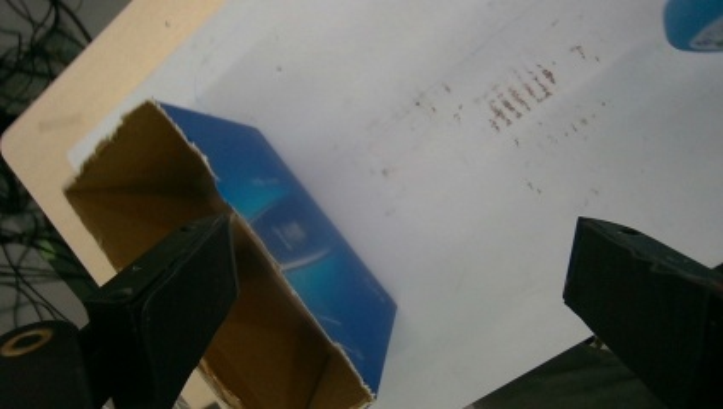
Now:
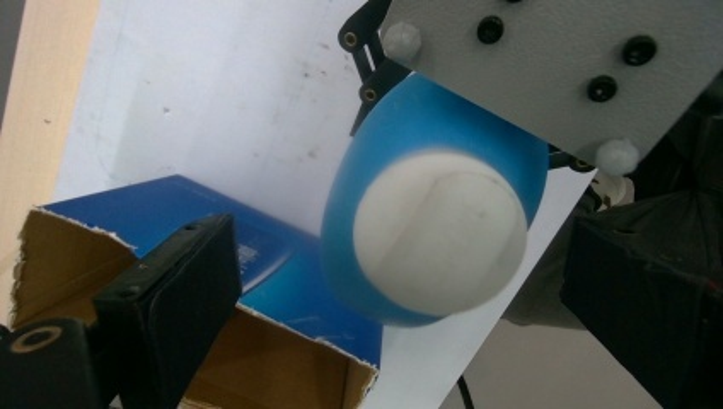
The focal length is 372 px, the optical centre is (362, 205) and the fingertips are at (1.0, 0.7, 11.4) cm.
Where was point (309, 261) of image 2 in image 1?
[341, 267]
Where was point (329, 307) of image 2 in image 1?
[352, 318]
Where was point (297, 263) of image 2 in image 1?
[333, 263]
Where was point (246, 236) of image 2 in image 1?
[298, 216]
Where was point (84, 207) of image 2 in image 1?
[186, 120]
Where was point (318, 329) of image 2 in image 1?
[339, 335]
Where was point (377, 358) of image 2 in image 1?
[376, 387]
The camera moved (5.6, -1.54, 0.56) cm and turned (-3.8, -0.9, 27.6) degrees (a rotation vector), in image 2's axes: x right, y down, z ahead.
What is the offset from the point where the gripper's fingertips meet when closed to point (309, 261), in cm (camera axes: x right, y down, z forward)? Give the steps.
In image 1: (341, 267)
Lens distortion: small
Corrected for the turn = (341, 267) rotated by (3.8, 0.9, -27.6) degrees = (372, 244)
Shift in x = 372 - 309 = 63 px
Pixels from centre = 372 - 362 = 10 px
Depth = (focal length × move right - pixels from centre × move ahead) / shift = (372 × 5.6 - 10 × 0.56) / 63 = (2083.2 - 5.6) / 63 = 2077.6 / 63 = 33.0 cm
Right of the camera = (x - centre x) × depth / focal length = (309 - 362) × 33.0 / 372 = -4.7 cm
Down from the camera = (y - centre y) × depth / focal length = (261 - 205) × 33.0 / 372 = 5.0 cm
Offset = (right, down, depth) - fingertips = (-4.7, 5.0, 33.0) - (1.0, 0.7, 11.4) = (-5.7, 4.3, 21.6) cm
Between the fingers? no
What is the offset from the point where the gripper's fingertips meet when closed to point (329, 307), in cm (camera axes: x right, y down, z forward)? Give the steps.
In image 1: (352, 318)
Lens distortion: small
Corrected for the turn = (352, 318) rotated by (3.8, 0.9, -27.6) degrees = (405, 283)
Shift in x = 405 - 329 = 76 px
Pixels from centre = 405 - 362 = 43 px
Depth = (focal length × move right - pixels from centre × move ahead) / shift = (372 × 5.6 - 43 × 0.56) / 76 = (2083.2 - 24.08) / 76 = 2059.12 / 76 = 27.1 cm
Right of the camera = (x - centre x) × depth / focal length = (329 - 362) × 27.1 / 372 = -2.4 cm
Down from the camera = (y - centre y) × depth / focal length = (307 - 205) × 27.1 / 372 = 7.4 cm
Offset = (right, down, depth) - fingertips = (-2.4, 7.4, 27.1) - (1.0, 0.7, 11.4) = (-3.4, 6.7, 15.7) cm
Between the fingers? no
